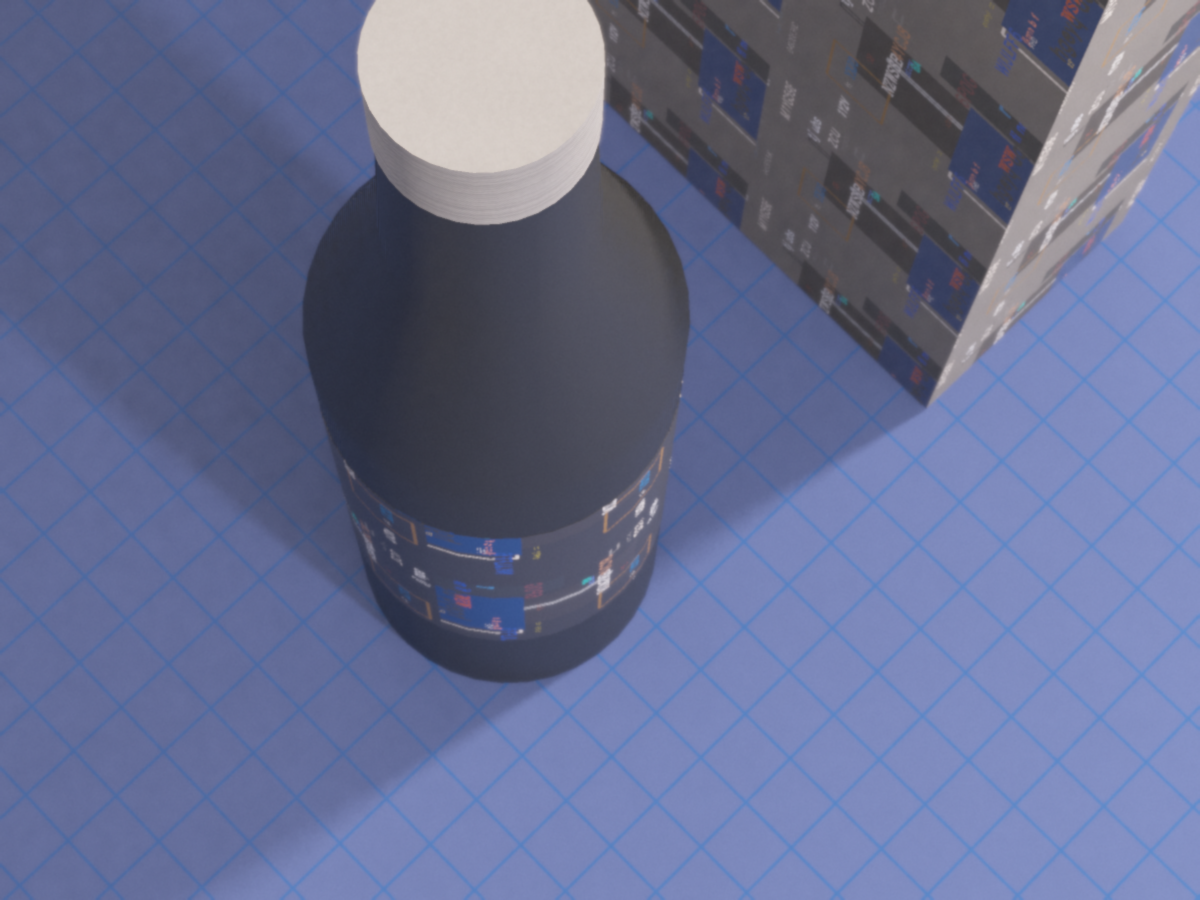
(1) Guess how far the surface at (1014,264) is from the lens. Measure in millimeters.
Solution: From the lens, the surface at (1014,264) is about 496 millimeters away.
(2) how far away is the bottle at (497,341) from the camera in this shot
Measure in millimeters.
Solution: By my estimate, the bottle at (497,341) is 375 millimeters from the camera.
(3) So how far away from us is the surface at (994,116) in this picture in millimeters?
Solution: The z-distance from the camera to the surface at (994,116) is 429 millimeters.
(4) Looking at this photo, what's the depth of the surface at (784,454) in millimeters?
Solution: Measured from the camera, the surface at (784,454) is 553 millimeters away.
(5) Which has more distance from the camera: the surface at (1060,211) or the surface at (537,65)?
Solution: Checking the surface at (537,65) against the surface at (1060,211), the farther from the camera turns out to be the surface at (1060,211).
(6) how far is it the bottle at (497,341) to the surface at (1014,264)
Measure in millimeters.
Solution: The direct distance between the bottle at (497,341) and the surface at (1014,264) works out to 152 millimeters.
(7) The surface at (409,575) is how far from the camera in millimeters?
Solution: In this image, the depth of the surface at (409,575) is roughly 471 millimeters.
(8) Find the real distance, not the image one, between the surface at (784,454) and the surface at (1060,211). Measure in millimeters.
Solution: Measured in 3D, the distance from the surface at (784,454) to the surface at (1060,211) is 90 millimeters.
